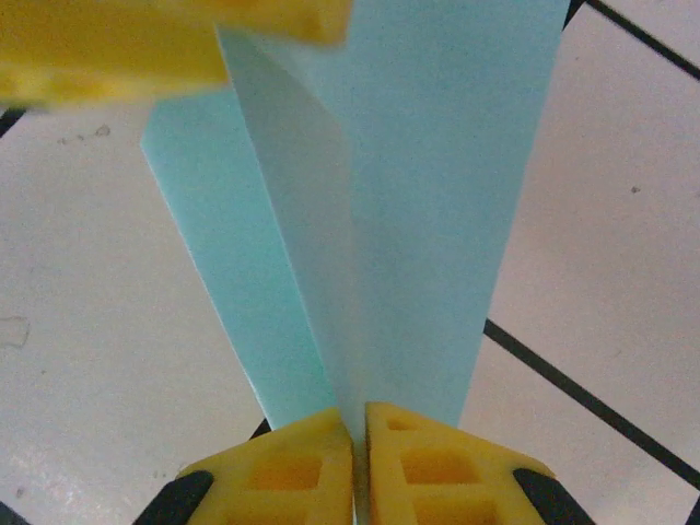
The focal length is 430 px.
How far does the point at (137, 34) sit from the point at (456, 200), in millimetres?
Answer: Approximately 80 mm
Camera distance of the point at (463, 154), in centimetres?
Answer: Approximately 11.7 cm
